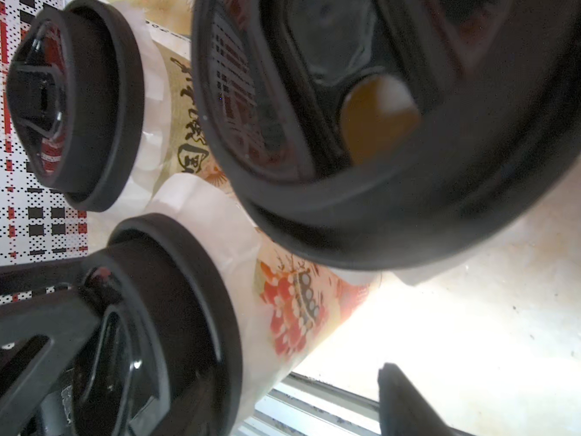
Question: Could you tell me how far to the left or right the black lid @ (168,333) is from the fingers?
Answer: Approximately 0.038 m left.

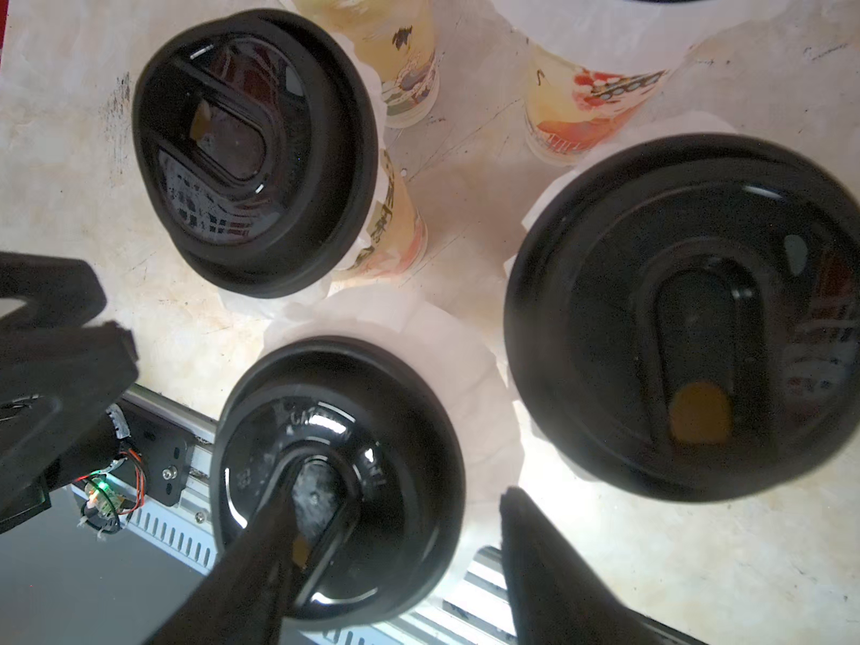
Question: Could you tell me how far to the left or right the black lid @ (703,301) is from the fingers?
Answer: Approximately 0.075 m right.

